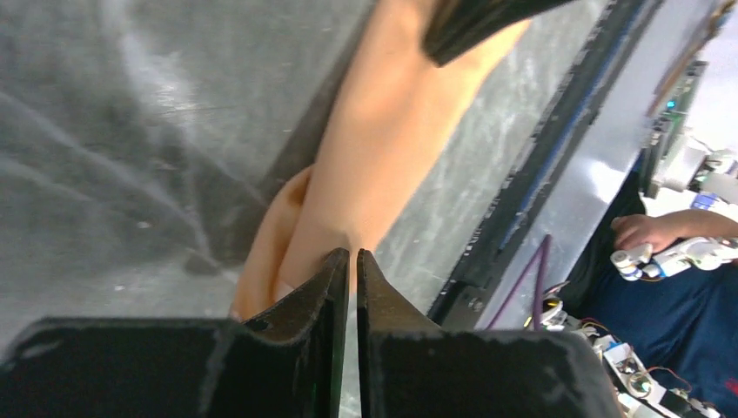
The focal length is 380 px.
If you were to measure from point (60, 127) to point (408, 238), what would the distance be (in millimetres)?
182

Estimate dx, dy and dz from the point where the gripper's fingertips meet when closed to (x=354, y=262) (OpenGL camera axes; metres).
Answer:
(0.000, -0.004, -0.008)

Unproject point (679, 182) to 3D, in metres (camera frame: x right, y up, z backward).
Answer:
(0.755, 0.070, -0.901)

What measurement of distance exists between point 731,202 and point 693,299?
0.24 m

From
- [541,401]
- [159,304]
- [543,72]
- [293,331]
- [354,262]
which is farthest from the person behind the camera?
[543,72]

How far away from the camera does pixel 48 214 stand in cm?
9.8

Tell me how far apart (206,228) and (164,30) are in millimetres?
64

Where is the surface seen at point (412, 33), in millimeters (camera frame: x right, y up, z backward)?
(18, 71, -149)

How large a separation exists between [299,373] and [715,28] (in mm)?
919

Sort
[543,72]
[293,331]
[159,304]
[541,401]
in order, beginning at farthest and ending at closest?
[543,72] > [159,304] > [293,331] > [541,401]

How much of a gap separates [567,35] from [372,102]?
21.2 centimetres

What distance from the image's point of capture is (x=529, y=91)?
0.27 m

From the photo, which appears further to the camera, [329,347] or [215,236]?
[215,236]

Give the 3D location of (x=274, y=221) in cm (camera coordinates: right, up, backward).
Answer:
(-3.6, -0.4, -14.4)

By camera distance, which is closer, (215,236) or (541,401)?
(541,401)

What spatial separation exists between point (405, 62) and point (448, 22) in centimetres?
2.2

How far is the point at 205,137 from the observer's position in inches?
4.69

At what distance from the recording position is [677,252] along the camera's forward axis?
0.73 metres

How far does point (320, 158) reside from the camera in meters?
0.15

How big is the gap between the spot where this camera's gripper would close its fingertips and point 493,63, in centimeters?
11.7

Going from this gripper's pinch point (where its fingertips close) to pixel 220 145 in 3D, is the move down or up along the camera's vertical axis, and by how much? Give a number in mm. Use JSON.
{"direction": "up", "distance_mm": 39}

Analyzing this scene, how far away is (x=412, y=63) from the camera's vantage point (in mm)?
153

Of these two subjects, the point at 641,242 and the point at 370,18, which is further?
the point at 641,242

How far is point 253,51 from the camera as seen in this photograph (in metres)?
0.12

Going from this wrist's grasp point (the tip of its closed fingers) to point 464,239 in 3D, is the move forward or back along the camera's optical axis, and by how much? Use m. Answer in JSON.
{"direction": "forward", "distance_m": 0.154}

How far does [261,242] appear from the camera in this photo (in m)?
0.14

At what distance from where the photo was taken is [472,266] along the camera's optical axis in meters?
0.34
